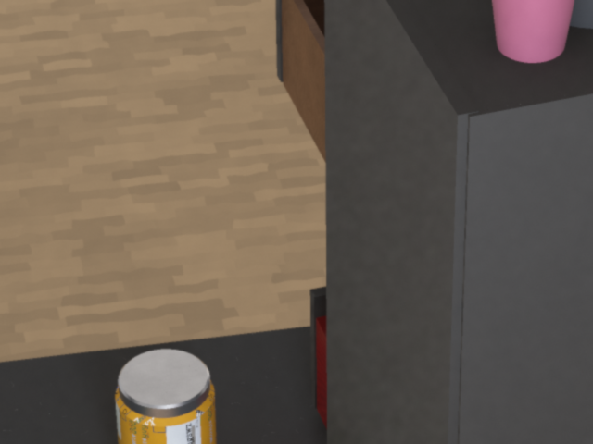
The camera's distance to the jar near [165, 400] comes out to 236 centimetres.
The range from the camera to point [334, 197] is 220 centimetres.
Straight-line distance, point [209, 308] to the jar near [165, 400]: 136 centimetres.
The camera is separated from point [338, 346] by 229 centimetres.
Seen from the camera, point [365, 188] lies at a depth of 210 centimetres.
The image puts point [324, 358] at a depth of 245 centimetres.
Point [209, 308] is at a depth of 372 centimetres.
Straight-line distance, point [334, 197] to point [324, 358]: 29 centimetres.
